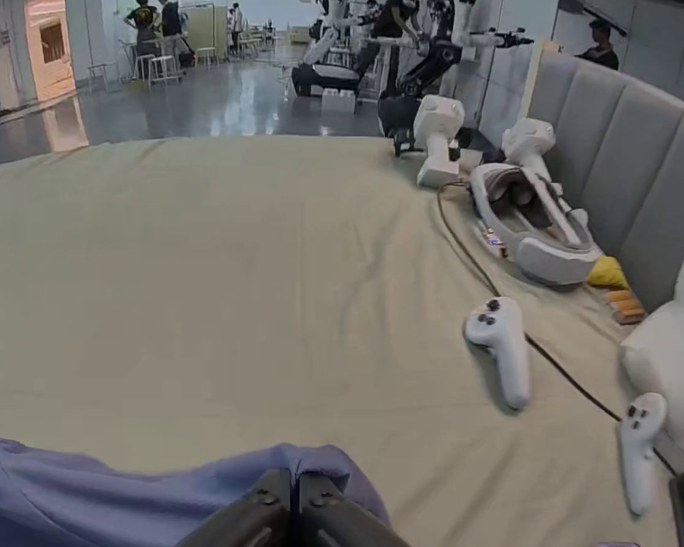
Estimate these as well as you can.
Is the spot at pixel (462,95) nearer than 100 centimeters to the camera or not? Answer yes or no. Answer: no
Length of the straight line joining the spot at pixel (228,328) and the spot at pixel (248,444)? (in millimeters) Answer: roughly 131 millimeters
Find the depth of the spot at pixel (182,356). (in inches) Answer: 12.2 inches from the camera.
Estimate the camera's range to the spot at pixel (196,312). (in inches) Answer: Roughly 14.1 inches.
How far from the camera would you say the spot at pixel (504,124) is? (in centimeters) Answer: It's roughly 250.9 centimeters from the lens.
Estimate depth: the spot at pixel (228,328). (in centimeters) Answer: I'd estimate 34.5 centimeters.
